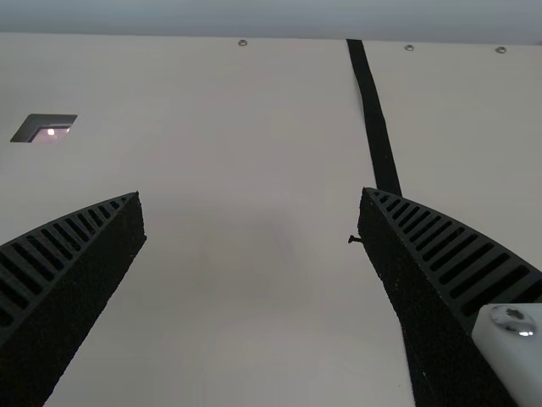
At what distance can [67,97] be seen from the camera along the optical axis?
0.433m

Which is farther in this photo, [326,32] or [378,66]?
[326,32]

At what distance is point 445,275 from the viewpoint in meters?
0.077

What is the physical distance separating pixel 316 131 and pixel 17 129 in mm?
359

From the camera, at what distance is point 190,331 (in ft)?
0.847

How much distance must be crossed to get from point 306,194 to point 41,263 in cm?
27.4

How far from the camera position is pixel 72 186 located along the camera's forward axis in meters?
0.343

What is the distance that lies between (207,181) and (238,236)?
0.076 meters

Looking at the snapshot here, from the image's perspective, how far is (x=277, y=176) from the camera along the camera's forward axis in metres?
0.351

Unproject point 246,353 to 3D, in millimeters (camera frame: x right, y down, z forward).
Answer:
(-19, 113, 249)

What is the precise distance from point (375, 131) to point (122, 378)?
34.8 centimetres

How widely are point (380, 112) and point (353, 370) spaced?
300mm

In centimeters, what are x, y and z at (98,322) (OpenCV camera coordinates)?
(-13.8, 9.5, 26.2)

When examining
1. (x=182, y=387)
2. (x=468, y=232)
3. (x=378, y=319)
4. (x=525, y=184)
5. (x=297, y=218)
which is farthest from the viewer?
(x=525, y=184)

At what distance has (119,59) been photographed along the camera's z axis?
0.486 m

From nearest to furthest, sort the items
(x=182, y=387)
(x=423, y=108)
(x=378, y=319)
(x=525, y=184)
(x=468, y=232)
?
1. (x=468, y=232)
2. (x=182, y=387)
3. (x=378, y=319)
4. (x=525, y=184)
5. (x=423, y=108)

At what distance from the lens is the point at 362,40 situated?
1.819ft

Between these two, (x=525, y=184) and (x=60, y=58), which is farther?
(x=60, y=58)

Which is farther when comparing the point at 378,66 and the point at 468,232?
the point at 378,66

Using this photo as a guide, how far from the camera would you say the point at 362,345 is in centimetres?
25.2

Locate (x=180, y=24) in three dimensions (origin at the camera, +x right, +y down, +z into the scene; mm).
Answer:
(-151, -298, 550)

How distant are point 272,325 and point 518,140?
0.357 metres

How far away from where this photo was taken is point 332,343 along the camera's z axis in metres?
0.253
